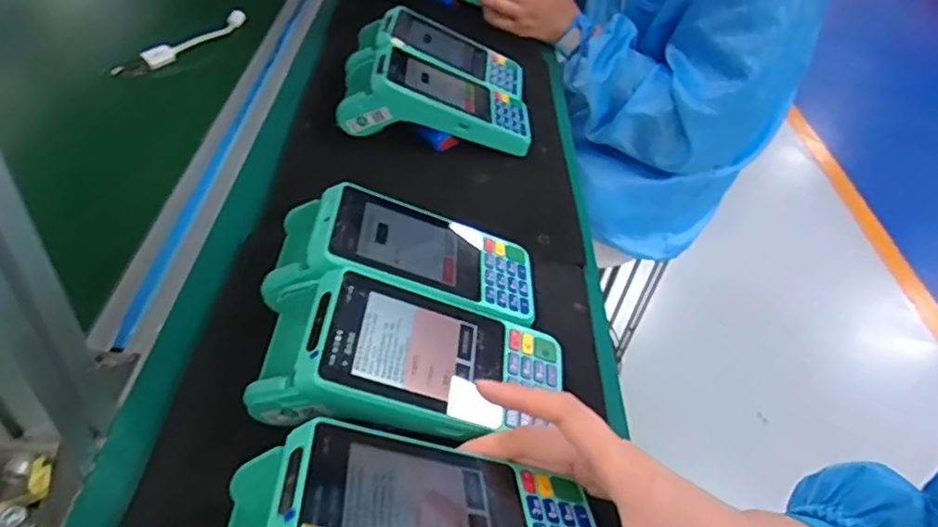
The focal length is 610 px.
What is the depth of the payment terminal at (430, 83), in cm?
56.2
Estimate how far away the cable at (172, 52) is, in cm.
65.1
